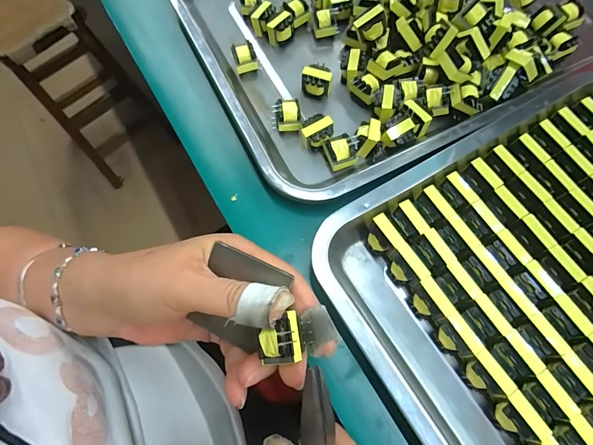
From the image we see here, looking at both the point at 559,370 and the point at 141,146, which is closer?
the point at 559,370

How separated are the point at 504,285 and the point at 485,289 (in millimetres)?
12

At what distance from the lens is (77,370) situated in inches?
8.66

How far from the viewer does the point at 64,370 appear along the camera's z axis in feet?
0.689

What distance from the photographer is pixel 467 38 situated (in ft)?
0.850

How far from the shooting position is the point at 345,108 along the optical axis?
295mm

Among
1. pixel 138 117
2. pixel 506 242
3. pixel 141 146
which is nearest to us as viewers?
pixel 506 242

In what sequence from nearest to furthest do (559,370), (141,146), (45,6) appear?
1. (559,370)
2. (45,6)
3. (141,146)

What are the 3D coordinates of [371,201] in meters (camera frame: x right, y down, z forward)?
(0.050, -0.014, 0.232)

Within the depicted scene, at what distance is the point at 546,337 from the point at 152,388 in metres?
0.287

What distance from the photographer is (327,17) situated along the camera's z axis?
30.8 centimetres

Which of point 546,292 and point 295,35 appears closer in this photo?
point 546,292

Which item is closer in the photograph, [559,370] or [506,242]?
[559,370]

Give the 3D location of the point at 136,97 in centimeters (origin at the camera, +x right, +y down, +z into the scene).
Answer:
(-50.2, -39.1, 108.1)

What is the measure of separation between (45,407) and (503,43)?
1.282 feet

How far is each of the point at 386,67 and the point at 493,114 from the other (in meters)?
0.087

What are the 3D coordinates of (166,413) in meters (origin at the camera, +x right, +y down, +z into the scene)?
(-0.106, 0.155, 0.280)

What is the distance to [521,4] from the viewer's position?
0.314 m

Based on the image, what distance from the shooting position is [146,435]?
26.4 centimetres

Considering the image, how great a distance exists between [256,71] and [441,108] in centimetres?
16.0

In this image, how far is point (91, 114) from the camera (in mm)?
1001

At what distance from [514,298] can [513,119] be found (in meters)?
0.133

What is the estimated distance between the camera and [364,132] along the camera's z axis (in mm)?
253
